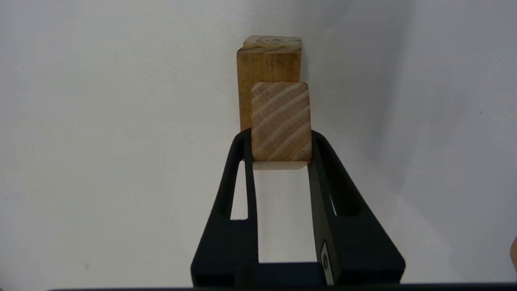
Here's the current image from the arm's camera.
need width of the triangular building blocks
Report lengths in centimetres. 2.2 cm
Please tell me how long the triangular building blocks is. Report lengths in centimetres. 3.2 cm
